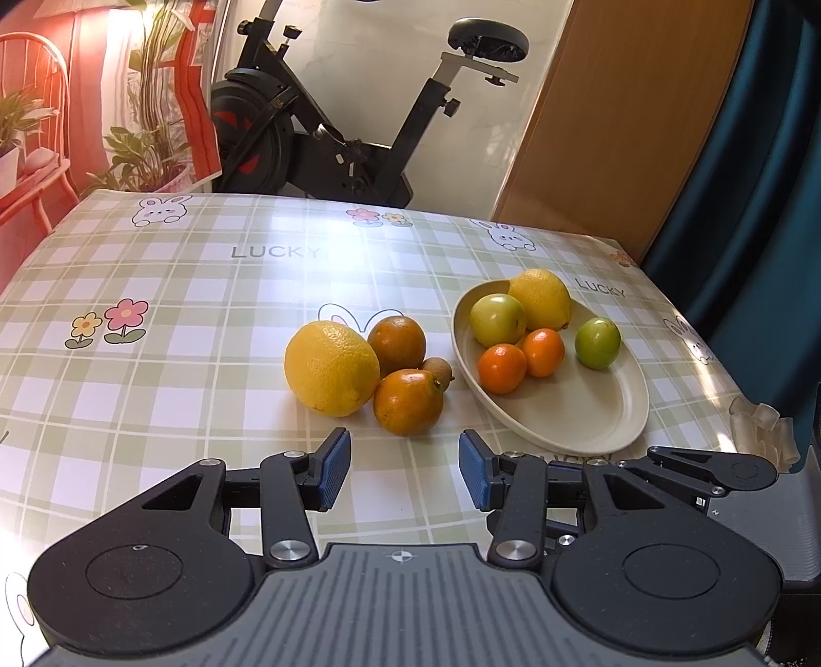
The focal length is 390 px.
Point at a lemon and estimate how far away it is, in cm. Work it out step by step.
Position in the image: (332, 367)
Endpoints: (286, 346), (374, 390)
Size in the image = √((374 − 286)² + (390 − 346)²) = 98 px
True size ≈ 5.9 cm
Distance = focal length × true size ÷ size in the image = 390 × 5.9 ÷ 98 = 23.5 cm
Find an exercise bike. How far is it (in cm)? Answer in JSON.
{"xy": [255, 105], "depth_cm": 91.1}
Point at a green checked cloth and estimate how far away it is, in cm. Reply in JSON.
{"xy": [147, 325], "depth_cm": 25.5}
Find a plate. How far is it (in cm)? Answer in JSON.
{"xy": [580, 411], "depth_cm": 29.1}
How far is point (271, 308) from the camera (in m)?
0.301
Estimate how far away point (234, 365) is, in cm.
25.4
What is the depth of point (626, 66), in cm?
42.4
